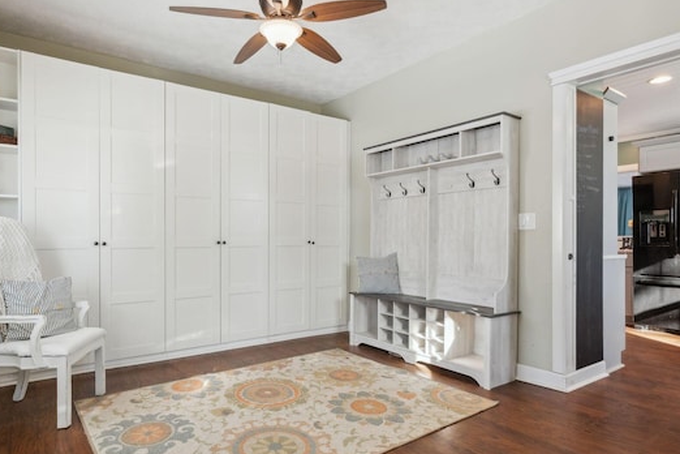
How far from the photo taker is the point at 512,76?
3.30 metres

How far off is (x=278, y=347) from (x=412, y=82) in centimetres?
282

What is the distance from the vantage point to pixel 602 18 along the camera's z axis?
9.28 feet

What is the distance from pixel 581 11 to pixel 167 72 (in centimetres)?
346

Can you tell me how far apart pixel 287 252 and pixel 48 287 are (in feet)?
7.21

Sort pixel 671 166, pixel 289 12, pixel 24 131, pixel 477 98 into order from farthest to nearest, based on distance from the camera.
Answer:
pixel 671 166 → pixel 477 98 → pixel 24 131 → pixel 289 12

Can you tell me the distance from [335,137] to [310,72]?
77 cm

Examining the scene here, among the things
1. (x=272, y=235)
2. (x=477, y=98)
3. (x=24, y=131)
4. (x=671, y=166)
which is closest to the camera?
(x=24, y=131)

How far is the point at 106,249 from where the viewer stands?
322cm

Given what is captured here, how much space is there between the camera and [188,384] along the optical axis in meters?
2.87

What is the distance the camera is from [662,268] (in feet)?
16.8

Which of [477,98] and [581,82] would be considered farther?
[477,98]

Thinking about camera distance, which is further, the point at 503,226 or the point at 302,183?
the point at 302,183

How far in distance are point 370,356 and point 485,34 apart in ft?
9.24

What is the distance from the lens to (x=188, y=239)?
363cm

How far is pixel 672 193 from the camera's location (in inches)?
201

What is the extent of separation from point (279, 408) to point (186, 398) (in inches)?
25.0

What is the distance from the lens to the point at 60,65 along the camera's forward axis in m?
3.08

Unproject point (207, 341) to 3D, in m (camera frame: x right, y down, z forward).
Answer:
(-1.21, 1.04, 3.72)

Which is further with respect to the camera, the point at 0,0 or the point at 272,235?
the point at 272,235

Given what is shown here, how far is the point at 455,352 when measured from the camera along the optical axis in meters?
3.32

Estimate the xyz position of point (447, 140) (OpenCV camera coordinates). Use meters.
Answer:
(0.93, -0.75, 3.73)

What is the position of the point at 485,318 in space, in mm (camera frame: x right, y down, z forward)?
(1018, 651, 2999)
